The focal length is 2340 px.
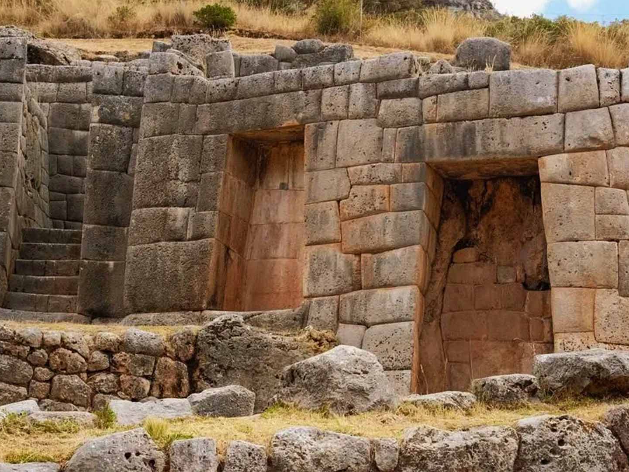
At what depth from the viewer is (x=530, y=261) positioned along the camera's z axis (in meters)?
24.6

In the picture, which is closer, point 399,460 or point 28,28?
point 399,460

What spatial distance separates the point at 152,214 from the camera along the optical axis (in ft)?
85.4

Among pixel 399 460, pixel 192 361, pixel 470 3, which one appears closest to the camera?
pixel 399 460

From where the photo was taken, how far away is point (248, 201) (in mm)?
26481

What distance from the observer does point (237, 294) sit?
26.0 m

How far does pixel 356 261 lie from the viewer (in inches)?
951

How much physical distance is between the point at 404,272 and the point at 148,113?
462cm

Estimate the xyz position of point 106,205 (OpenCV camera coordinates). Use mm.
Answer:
(-2462, -364, 27657)

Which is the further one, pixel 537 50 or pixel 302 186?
pixel 537 50

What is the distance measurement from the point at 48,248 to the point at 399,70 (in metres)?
5.78

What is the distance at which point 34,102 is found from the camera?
3052cm

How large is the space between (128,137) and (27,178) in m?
1.81

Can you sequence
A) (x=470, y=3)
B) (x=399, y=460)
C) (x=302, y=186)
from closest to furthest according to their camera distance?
1. (x=399, y=460)
2. (x=302, y=186)
3. (x=470, y=3)

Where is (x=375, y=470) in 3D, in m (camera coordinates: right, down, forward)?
(0.37, 1.41, 14.02)

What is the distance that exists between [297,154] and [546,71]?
12.4 ft

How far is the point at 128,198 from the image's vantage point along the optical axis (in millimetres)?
27733

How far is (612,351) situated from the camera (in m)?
16.6

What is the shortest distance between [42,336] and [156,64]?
6.60 metres

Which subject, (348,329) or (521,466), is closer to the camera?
(521,466)

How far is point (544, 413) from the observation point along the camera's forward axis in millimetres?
15203

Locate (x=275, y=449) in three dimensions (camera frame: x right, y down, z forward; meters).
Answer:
(-0.23, 1.26, 13.77)

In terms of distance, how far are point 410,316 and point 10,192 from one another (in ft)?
21.0
